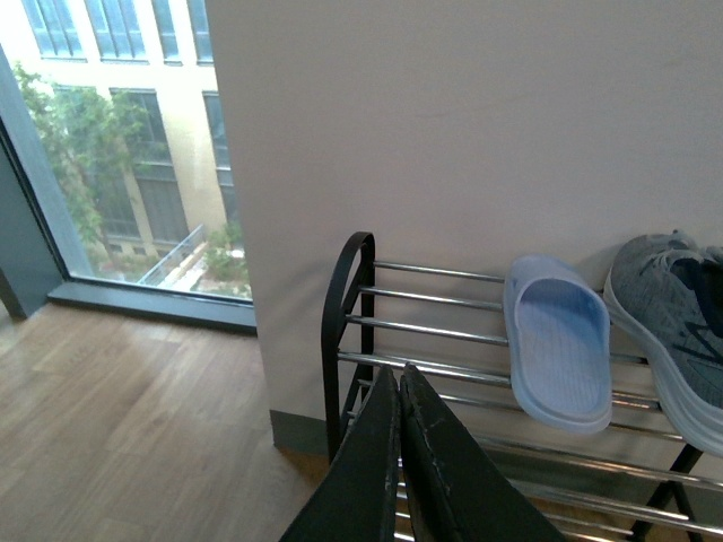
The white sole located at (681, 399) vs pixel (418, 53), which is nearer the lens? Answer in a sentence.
Out of the white sole located at (681, 399) and pixel (418, 53), closest to the camera is the white sole located at (681, 399).

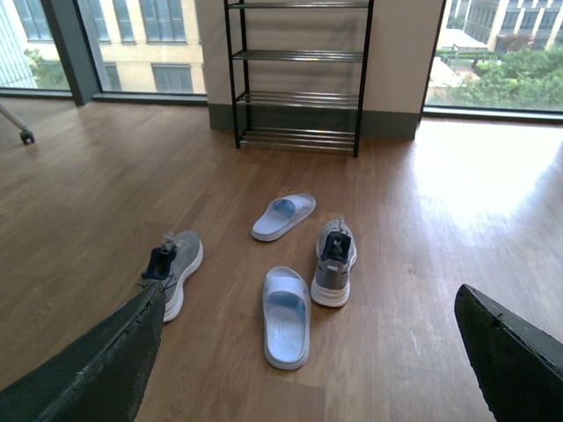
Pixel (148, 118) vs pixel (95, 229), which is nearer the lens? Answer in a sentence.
Out of pixel (148, 118) and pixel (95, 229), closest to the camera is pixel (95, 229).

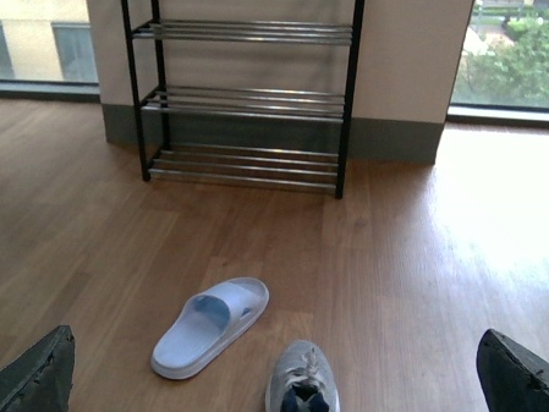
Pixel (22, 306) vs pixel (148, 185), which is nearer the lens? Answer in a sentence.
Out of pixel (22, 306) and pixel (148, 185), closest to the camera is pixel (22, 306).

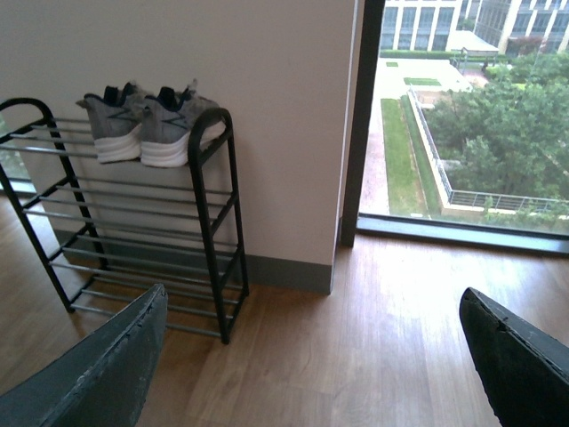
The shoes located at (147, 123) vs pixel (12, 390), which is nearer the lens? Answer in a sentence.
Out of the shoes located at (147, 123) and pixel (12, 390), closest to the camera is pixel (12, 390).

